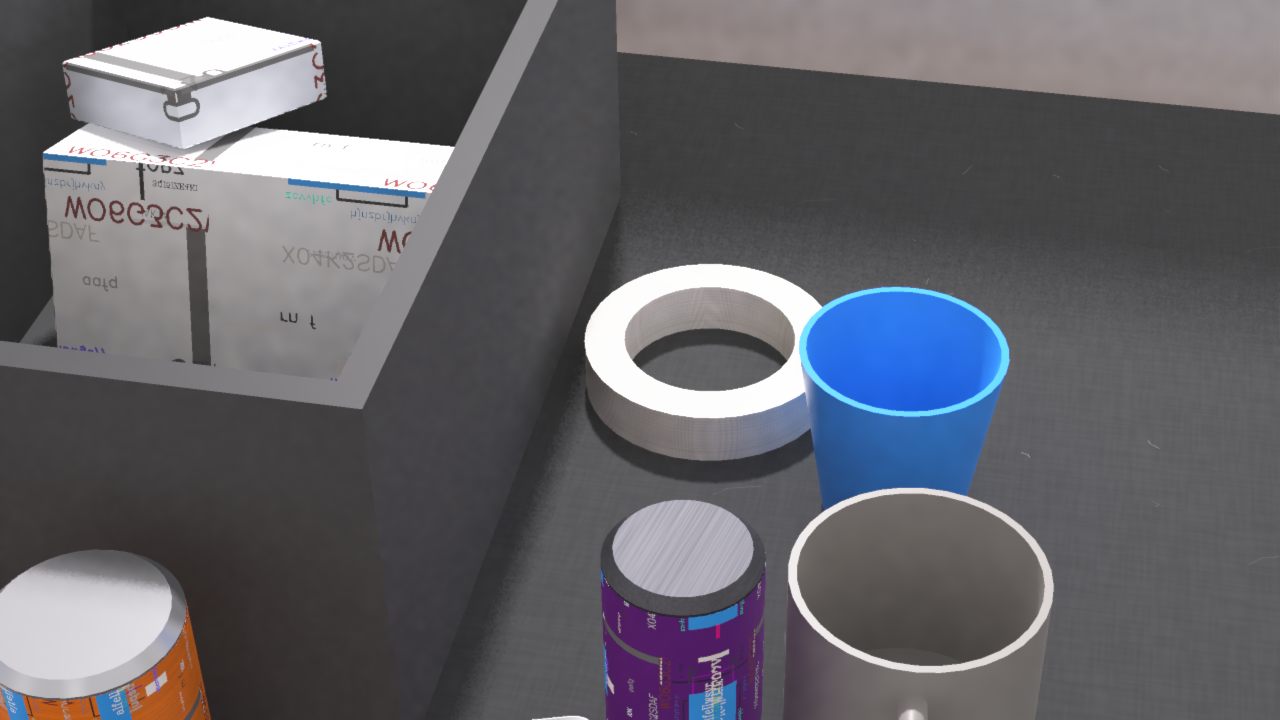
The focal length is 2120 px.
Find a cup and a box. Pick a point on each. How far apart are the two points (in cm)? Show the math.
Cup: pixel (899, 373), depth ≈ 88.7 cm
Box: pixel (195, 81), depth ≈ 90.8 cm
Gap across the image ≈ 32.4 cm
Depth gap = 90.8 - 88.7 = 2.1 cm
Straight-line distance = sqrt(gap across the image^2 + depth gap^2) = sqrt(32.4^2 + 2.1^2) = 32.5 cm
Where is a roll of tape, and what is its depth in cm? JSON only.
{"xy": [692, 412], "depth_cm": 90.0}
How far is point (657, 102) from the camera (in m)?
1.143
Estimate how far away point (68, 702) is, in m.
0.652
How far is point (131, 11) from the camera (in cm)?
104.9
